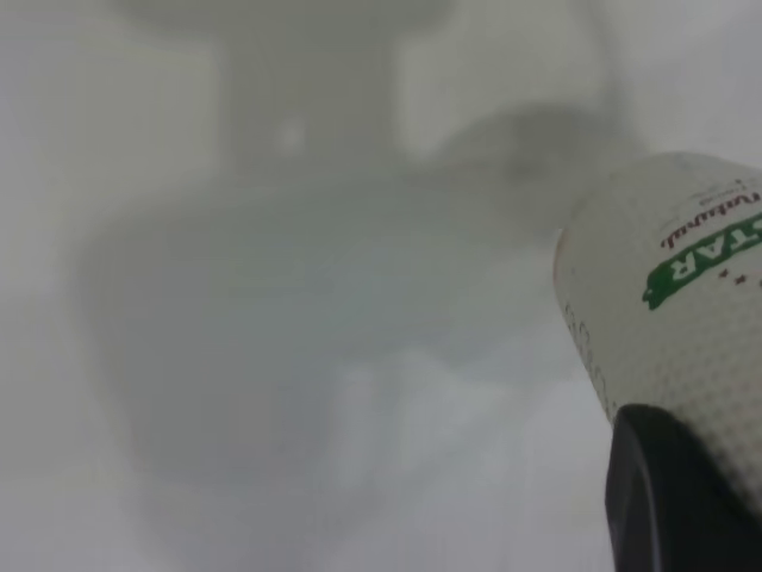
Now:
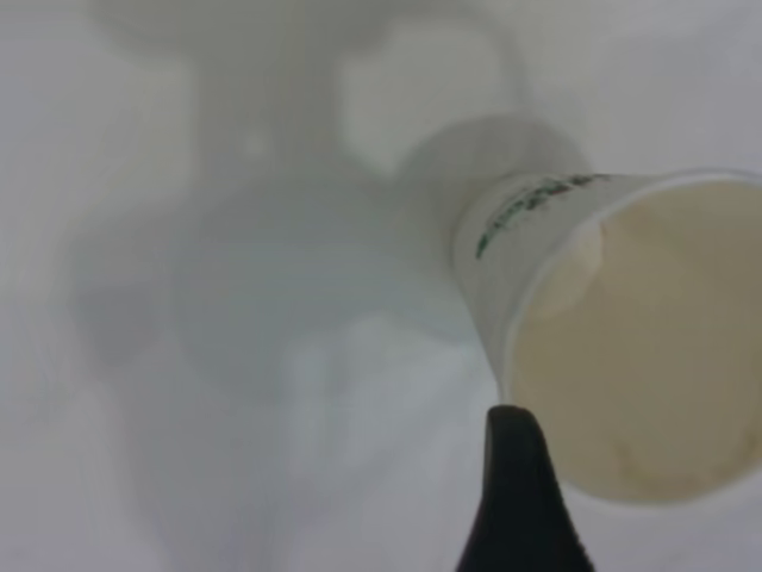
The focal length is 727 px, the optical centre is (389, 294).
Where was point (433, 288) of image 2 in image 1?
[496, 296]
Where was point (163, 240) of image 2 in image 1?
[180, 243]
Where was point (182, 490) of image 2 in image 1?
[207, 526]
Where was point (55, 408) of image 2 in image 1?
[60, 436]
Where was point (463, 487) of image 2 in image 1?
[526, 520]
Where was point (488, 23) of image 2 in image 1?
out of view
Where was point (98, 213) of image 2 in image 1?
[103, 213]
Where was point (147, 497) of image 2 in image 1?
[167, 534]
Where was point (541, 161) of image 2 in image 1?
[627, 144]
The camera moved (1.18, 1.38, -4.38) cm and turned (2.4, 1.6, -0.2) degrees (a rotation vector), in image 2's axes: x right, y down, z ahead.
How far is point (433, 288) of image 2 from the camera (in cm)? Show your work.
Match in image 1: (496, 296)
Lens distortion: small
Without the rotation = (496, 296) rotated by (-2.4, -1.6, 0.2) degrees = (475, 327)
Parallax in x = 475 - 433 = 42 px
Pixels from centre = 475 - 389 = 86 px
Depth = (focal length × move right - pixels from centre × move ahead) / parallax = (727 × 1.18 - 86 × (-4.38)) / 42 = (857.86 - (-376.68)) / 42 = 1234.54 / 42 = 29.4 cm
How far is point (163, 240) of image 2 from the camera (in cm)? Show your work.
Match in image 1: (180, 243)
Lens distortion: small
Without the rotation = (180, 243) rotated by (-2.4, -1.6, 0.2) degrees = (158, 272)
Parallax in y = 272 - 240 = 32 px
Pixels from centre = 272 - 294 = -22 px
Depth = (focal length × move down - pixels from centre × move ahead) / parallax = (727 × 1.38 - (-22) × (-4.38)) / 32 = (1003.26 - 96.36) / 32 = 906.9 / 32 = 28.3 cm
